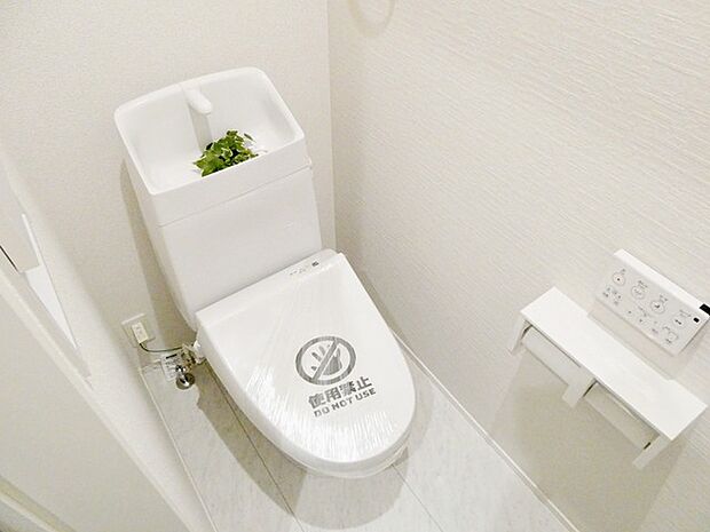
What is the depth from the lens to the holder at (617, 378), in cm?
93.6
